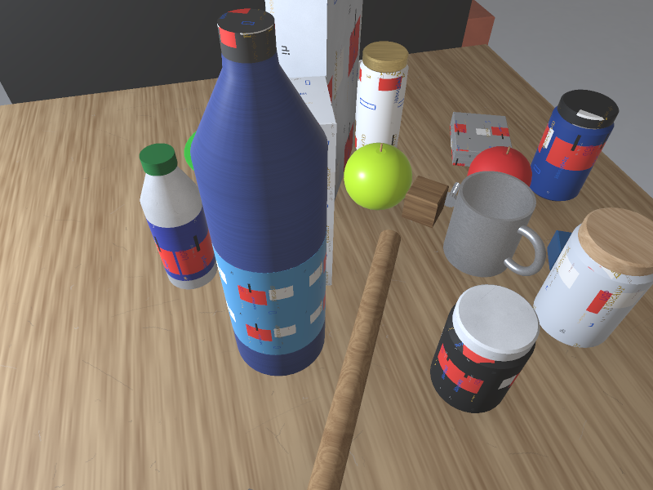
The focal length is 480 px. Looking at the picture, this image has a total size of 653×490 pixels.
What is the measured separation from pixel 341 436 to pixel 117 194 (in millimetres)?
424

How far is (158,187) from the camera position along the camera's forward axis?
426 millimetres

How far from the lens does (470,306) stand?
37.8 centimetres

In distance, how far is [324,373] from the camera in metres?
0.455

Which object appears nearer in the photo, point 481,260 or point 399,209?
point 481,260

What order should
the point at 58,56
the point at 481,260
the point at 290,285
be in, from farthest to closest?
1. the point at 58,56
2. the point at 481,260
3. the point at 290,285

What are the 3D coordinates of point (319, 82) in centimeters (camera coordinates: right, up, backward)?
(-0.6, 13.9, -41.1)

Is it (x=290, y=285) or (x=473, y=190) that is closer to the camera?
(x=290, y=285)

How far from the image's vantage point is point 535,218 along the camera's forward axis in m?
0.599

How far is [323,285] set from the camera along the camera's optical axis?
1.311 ft

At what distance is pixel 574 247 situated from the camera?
0.420 m

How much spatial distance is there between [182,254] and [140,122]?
1.142 ft

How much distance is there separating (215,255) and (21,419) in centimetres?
24.5

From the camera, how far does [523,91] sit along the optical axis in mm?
800

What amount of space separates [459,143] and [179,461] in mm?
511

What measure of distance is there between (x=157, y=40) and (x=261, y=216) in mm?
697

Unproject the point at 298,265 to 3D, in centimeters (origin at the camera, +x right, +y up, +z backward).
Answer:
(-2.0, -1.5, -34.3)

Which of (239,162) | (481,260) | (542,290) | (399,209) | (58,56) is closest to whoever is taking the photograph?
(239,162)

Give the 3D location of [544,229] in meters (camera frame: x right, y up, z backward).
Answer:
(0.267, 0.019, -0.586)

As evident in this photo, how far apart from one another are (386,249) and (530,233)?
0.480 ft

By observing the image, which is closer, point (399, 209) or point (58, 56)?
point (399, 209)

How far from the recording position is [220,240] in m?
0.328

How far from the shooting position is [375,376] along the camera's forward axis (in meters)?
0.454
